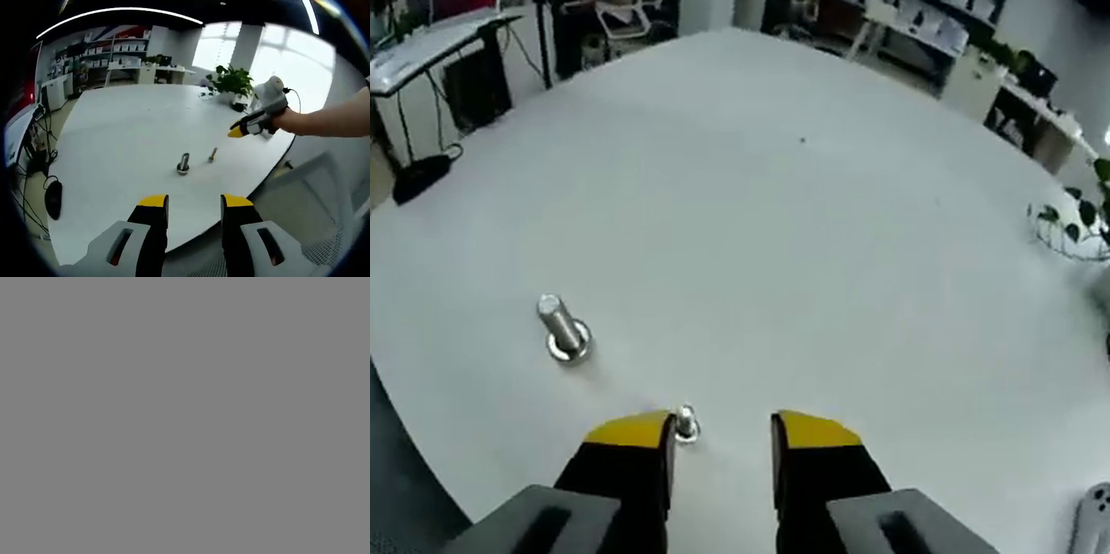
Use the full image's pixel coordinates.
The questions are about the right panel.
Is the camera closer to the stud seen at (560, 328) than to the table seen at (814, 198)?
yes
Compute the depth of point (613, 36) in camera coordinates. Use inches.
roughly 71 in
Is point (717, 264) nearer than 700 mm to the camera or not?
yes
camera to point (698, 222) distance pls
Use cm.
roughly 35 cm
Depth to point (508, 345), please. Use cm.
roughly 24 cm
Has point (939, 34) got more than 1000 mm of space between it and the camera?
yes
